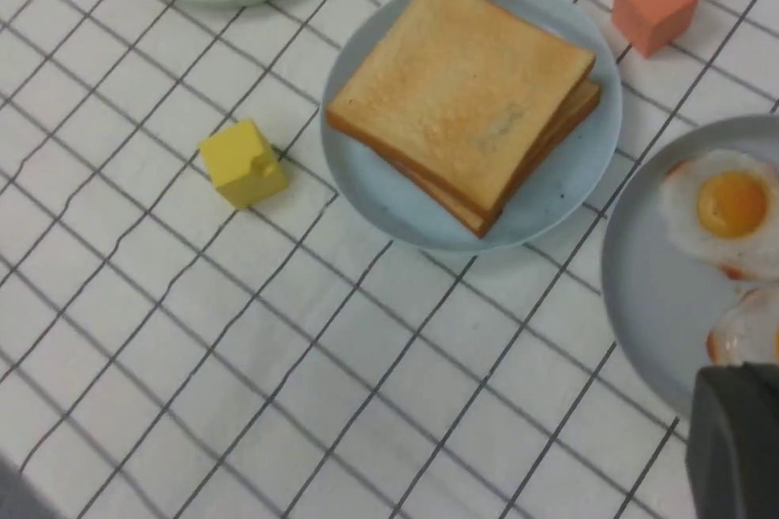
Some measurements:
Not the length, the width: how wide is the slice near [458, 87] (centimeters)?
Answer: about 11.3 centimeters
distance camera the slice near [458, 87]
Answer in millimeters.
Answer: about 415 millimeters
